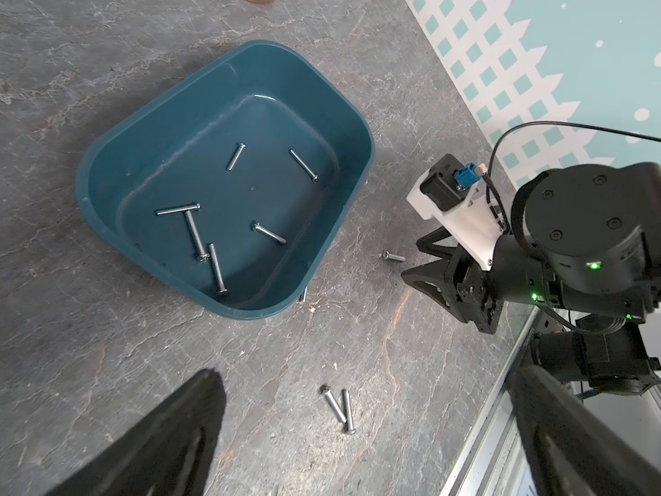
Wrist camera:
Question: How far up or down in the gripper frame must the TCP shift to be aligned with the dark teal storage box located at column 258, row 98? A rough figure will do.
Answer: 4 centimetres up

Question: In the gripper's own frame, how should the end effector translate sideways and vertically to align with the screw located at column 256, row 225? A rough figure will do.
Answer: 10 centimetres left / 5 centimetres down

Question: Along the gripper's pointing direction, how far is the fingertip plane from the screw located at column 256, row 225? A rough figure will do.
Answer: 19 centimetres

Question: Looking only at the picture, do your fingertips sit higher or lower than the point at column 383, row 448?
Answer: higher

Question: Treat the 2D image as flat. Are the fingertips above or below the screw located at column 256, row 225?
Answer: below

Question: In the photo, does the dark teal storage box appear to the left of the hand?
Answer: yes

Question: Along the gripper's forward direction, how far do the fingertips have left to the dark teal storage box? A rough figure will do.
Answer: 30 centimetres

